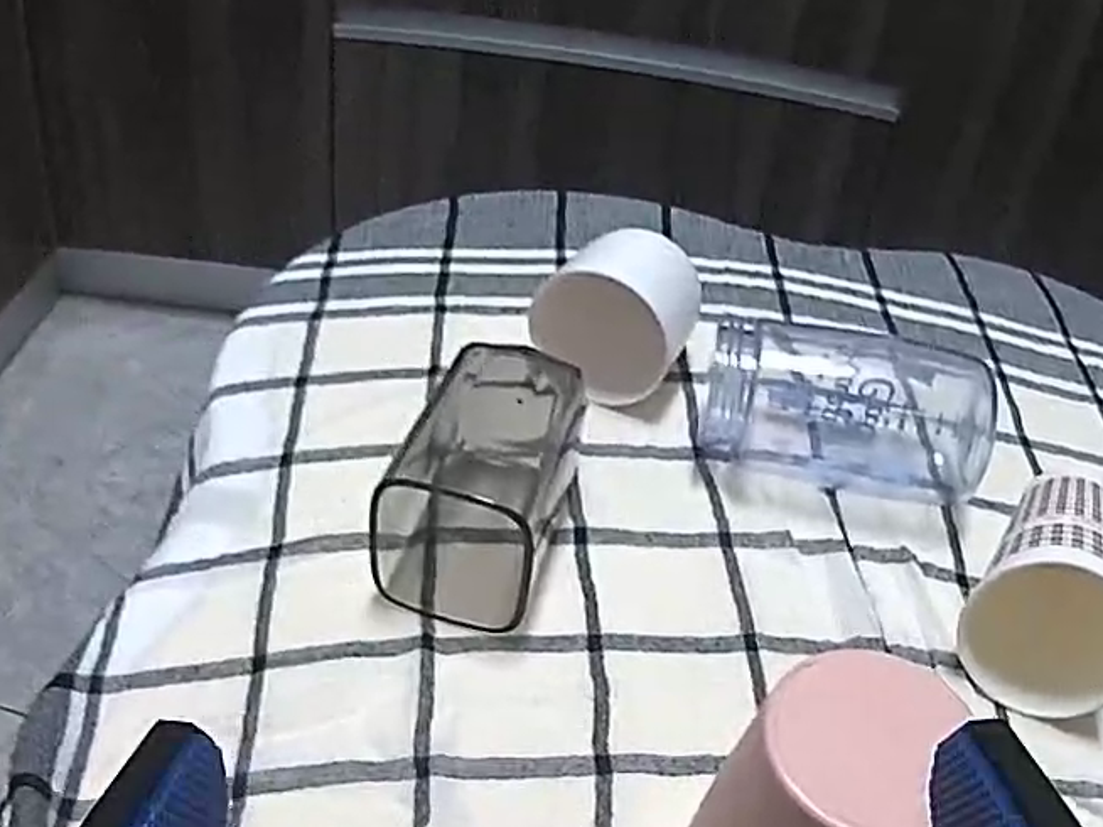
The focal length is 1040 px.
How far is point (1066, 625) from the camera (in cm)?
34.7
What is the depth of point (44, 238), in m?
1.170
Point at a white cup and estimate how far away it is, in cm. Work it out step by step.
Pixel: (623, 306)
Edges: (570, 263), (675, 358)
Size in the image = sqrt((675 - 570)^2 + (358 - 263)^2) = 142 px
Real size: about 6.1 cm
Depth = focal length * real size / size in the image = 1040 * 6.1 / 142 = 44.7 cm
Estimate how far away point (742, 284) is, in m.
0.570
